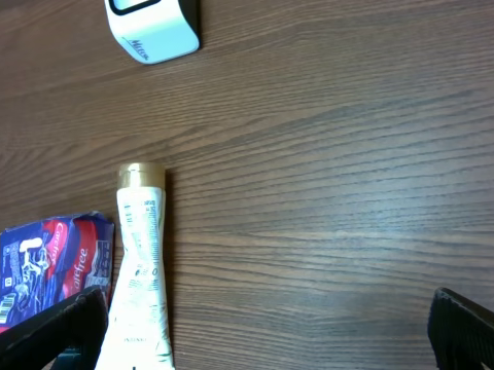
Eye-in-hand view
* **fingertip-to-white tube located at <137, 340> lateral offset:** left by 12 cm
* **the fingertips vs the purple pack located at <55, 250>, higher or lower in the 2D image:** lower
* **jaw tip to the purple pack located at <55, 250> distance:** 32 cm
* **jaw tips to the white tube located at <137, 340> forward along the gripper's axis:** 15 cm
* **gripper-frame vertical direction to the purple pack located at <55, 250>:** down
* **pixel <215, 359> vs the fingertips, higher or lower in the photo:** lower
